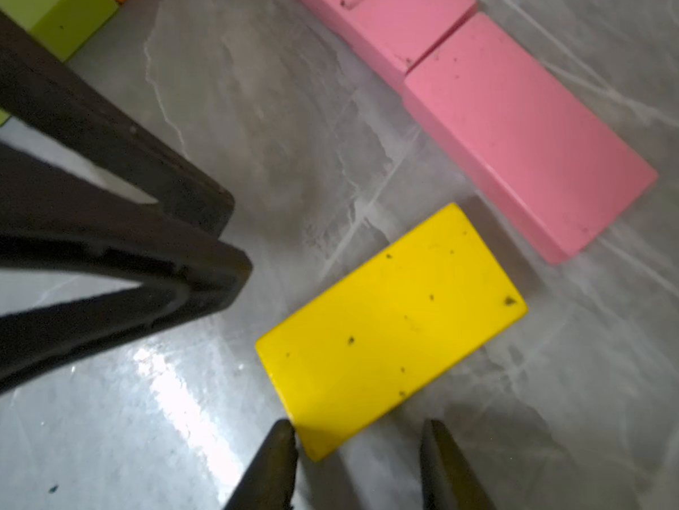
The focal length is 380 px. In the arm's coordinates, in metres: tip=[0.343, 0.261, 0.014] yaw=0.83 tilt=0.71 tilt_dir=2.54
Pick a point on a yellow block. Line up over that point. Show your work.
Yellow block: pixel (392, 328)
Where the gripper would land: (363, 436)
Offset right in the picture ~ 0.009 m
Offset up in the picture ~ 0.026 m
Picture right, in the arm's axes = (cos(yaw), sin(yaw)) = (cos(0.83), sin(0.83)) = (0.675, 0.738)
Picture up, in the arm's axes = (-sin(yaw), cos(yaw)) = (-0.738, 0.675)
Move = offset right * picture right + offset up * picture up = 0.009 * (0.675, 0.738) + 0.026 * (-0.738, 0.675) = (-0.013, 0.024) m
New position = tip + move = (0.343, 0.261) + (-0.013, 0.024) = (0.330, 0.285) m
Length of the move = sqrt((-0.013)**2 + 0.024**2) = 0.027 m
Lined up before the move (within 0.02 m)? 0.027 >= 0.02, so no
